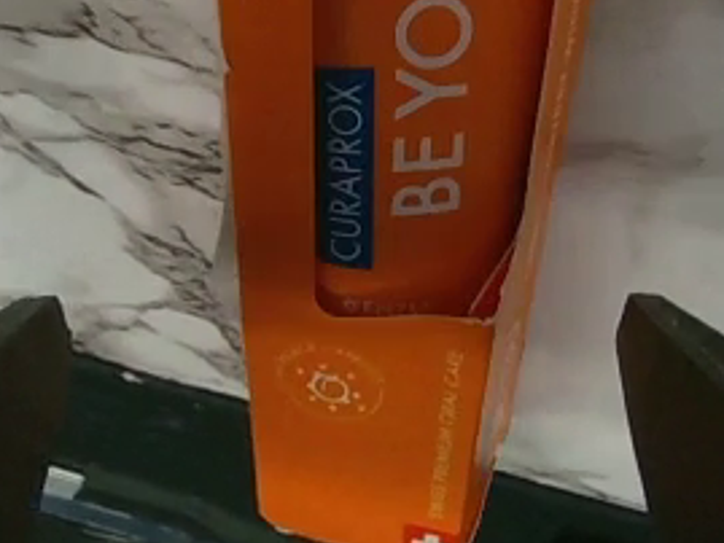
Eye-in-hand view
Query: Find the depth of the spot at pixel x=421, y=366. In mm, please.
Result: 151 millimeters.
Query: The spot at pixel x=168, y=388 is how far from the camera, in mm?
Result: 227 millimeters.
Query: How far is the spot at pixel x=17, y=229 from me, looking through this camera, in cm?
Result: 20.3 centimeters.
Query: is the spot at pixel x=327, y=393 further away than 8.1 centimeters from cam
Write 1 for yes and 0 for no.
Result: 1
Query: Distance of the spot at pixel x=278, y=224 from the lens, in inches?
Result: 5.4 inches.
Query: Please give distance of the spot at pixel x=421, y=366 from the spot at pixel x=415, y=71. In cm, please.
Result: 4.6 centimeters.
